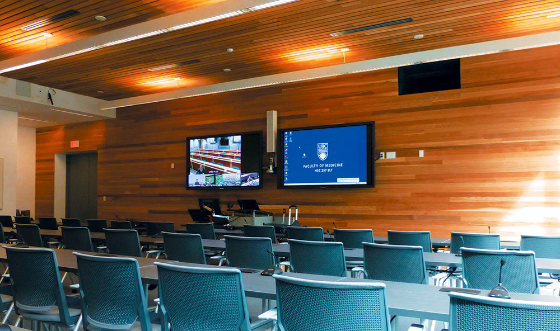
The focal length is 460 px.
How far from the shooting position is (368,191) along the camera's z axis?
868cm

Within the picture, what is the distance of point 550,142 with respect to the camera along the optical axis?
7273 millimetres

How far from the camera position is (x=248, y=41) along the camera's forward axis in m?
7.31

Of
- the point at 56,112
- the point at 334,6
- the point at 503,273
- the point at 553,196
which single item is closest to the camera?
the point at 503,273

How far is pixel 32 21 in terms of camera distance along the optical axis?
662 centimetres

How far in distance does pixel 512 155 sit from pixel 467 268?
16.4 feet

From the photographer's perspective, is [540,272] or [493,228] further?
[493,228]

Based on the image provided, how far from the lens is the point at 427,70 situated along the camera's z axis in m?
8.19

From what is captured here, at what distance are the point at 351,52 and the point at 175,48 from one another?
3.03m

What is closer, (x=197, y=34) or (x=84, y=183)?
(x=197, y=34)

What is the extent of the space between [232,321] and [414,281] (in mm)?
1818

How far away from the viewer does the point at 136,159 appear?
11836 millimetres

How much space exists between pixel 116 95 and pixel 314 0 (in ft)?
23.4

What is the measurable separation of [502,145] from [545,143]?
622mm

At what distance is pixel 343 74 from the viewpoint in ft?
26.9

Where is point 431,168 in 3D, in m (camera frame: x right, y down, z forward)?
(2.70, 0.05, 8.14)

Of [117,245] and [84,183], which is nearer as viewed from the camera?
[117,245]

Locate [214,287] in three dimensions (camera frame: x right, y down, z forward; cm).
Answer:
(-31, 57, 215)

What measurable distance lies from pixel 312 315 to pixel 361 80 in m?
7.46

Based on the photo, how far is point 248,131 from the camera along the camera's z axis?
1009 centimetres

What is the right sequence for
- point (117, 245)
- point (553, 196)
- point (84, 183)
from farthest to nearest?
1. point (84, 183)
2. point (553, 196)
3. point (117, 245)

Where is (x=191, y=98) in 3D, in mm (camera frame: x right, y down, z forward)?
(-2131, -1617, 11023)

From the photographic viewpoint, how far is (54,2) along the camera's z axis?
19.6 ft
